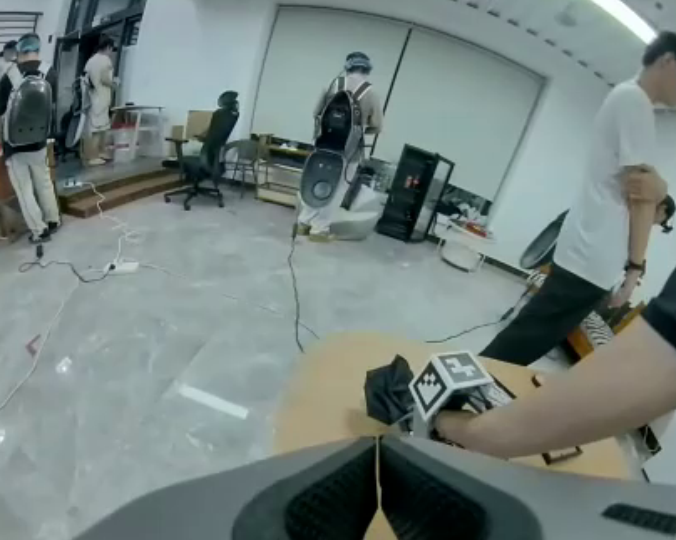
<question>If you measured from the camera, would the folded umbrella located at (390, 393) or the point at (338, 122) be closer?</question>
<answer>folded umbrella located at (390, 393)</answer>
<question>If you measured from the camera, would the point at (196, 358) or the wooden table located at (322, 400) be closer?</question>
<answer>wooden table located at (322, 400)</answer>
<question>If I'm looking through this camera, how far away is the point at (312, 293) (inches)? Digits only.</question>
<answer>62.4</answer>
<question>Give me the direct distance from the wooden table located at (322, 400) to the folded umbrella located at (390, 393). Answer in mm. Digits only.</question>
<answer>136</answer>
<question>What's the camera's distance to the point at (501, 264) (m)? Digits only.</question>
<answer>3.091</answer>
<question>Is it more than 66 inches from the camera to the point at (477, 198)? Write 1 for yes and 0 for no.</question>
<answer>1</answer>
